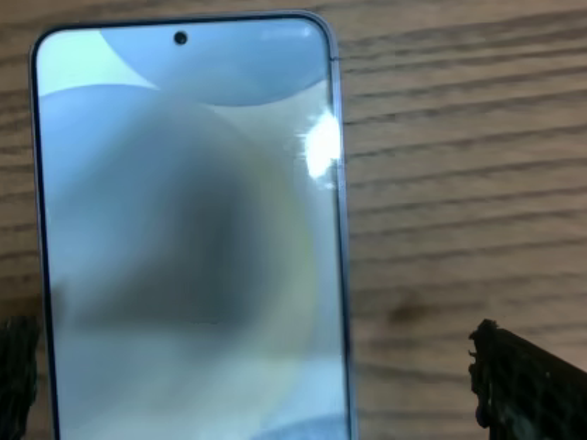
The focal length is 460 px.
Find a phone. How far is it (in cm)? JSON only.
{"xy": [185, 106], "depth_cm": 12.0}
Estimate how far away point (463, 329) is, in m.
0.12
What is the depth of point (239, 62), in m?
0.12
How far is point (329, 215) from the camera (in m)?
0.12
